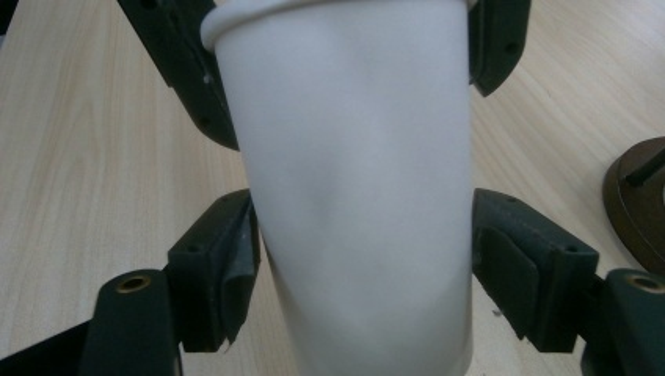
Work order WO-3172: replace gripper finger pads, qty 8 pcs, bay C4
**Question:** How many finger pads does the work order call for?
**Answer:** 8 pcs

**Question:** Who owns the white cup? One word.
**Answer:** Unknown

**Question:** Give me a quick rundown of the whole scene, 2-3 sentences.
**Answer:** A plain white cup with a rolled rim is between the dark jaws of a gripper. The surface behind it is light wood grain. A dark brown rounded object is partly in view at the right edge.

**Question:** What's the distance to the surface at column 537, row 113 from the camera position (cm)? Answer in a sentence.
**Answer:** I'd estimate 22.2 centimetres.

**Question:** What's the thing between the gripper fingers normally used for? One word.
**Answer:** Drinking

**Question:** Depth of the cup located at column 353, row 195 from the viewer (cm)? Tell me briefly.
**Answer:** About 5.7 centimetres.

